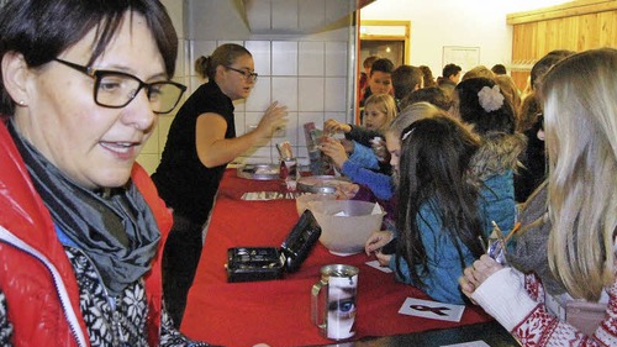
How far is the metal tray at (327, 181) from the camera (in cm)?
342.4
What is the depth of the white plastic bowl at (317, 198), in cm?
265.2
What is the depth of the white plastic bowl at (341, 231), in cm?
219.9
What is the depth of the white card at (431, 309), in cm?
167.6
